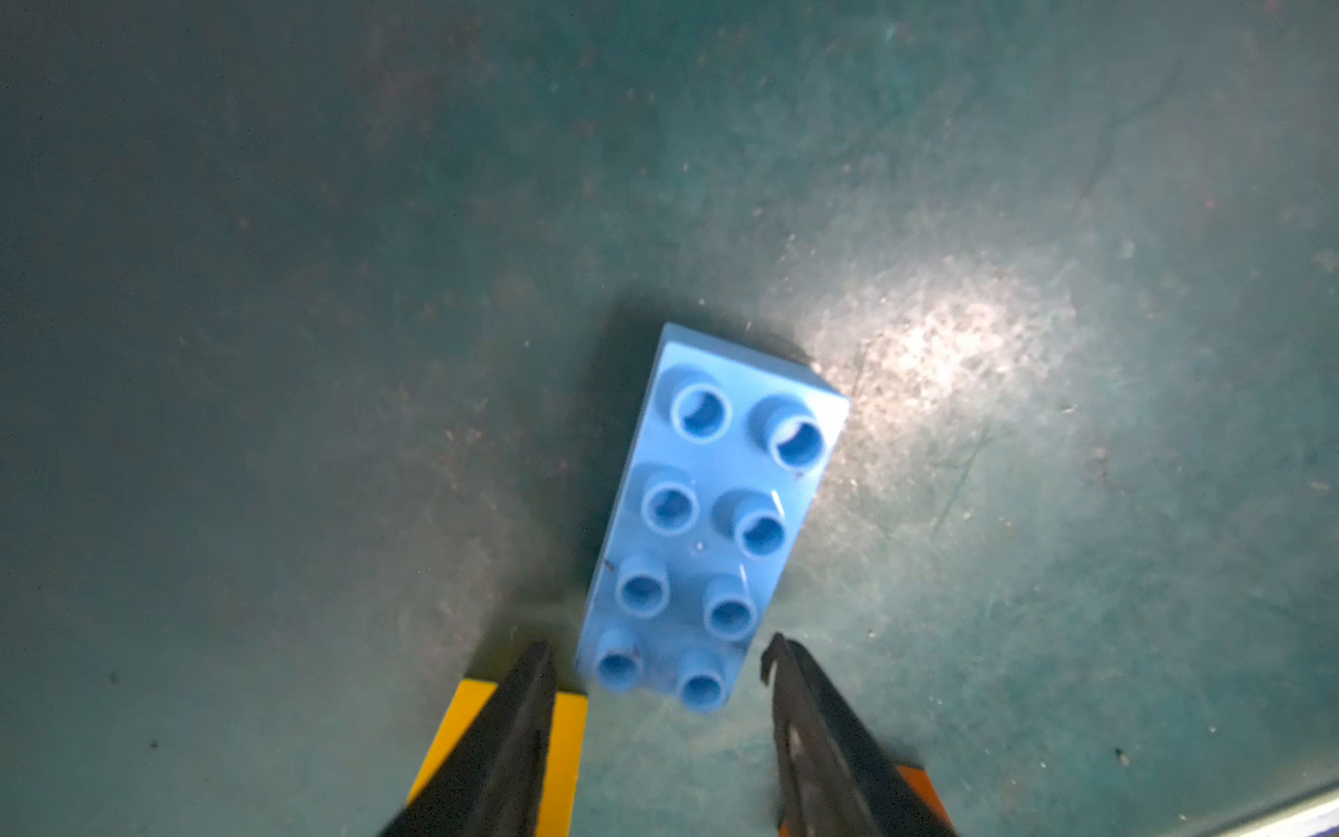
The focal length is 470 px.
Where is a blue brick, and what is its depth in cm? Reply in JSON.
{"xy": [741, 423], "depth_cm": 7.6}
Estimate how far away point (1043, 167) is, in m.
0.080
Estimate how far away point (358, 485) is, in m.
0.098
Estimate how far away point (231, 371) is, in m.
0.092
